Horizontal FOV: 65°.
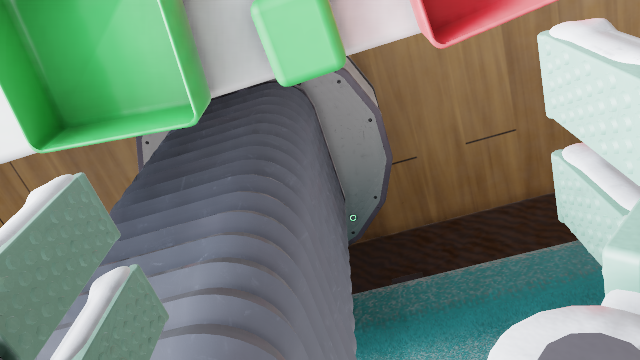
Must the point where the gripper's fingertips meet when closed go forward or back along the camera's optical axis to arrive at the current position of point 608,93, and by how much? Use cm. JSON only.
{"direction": "back", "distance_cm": 4.3}

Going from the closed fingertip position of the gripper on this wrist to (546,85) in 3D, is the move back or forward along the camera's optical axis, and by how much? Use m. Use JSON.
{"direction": "back", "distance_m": 0.018}

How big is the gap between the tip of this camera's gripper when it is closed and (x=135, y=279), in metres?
0.057

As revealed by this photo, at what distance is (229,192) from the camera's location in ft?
2.089

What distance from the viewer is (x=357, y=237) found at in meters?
1.238

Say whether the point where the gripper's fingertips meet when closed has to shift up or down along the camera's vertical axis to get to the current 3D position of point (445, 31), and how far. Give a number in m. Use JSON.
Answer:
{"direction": "up", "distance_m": 0.100}

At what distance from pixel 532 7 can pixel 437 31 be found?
0.061 metres

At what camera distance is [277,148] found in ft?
2.512

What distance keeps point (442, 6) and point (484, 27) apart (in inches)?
1.79

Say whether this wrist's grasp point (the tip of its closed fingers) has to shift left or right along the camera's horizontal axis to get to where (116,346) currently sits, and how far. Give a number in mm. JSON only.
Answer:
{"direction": "left", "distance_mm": 51}

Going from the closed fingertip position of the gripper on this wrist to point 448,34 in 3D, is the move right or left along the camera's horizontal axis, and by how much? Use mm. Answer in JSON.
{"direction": "right", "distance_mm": 80}

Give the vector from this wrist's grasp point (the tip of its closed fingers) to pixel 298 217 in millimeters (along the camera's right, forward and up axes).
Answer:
(-29, 495, -43)

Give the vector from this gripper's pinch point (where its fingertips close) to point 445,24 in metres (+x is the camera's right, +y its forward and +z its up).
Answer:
(0.083, 0.207, 0.109)

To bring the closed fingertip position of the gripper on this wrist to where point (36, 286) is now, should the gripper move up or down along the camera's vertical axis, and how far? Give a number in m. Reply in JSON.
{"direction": "down", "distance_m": 0.018}

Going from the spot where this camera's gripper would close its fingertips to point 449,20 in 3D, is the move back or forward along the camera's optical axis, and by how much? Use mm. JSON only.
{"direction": "forward", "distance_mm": 207}

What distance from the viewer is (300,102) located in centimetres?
99.3

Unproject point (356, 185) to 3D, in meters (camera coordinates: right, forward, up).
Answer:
(0.086, 1.170, -0.013)

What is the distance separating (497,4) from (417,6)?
0.064 m

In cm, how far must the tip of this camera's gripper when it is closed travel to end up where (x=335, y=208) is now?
86.6

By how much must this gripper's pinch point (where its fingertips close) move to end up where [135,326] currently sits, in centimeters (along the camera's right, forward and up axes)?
(-5.0, 0.1, -3.5)
